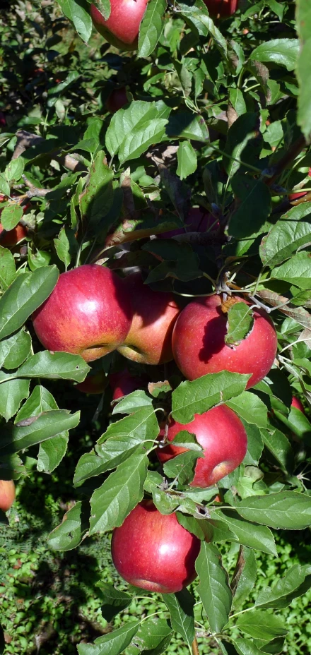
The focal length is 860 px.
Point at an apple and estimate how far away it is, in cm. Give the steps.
Pixel: (213, 346)
Edges: (173, 332), (275, 354)
Span in the image = √((275 - 173)² + (354 - 332)²) = 104 px
Real span ≈ 8.0 cm
Depth = focal length · real span / span in the image = 860 · 8.0 / 104 = 66.2 cm
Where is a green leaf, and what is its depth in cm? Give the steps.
Pixel: (213, 586)
Edges: (204, 541), (220, 631)
Span in the image = √((220 - 204)² + (631 - 541)²) = 91 px
Real span ≈ 7.0 cm
Depth = focal length · real span / span in the image = 860 · 7.0 / 91 = 66.2 cm
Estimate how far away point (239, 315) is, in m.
0.61
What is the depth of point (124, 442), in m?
0.68
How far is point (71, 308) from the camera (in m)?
0.66
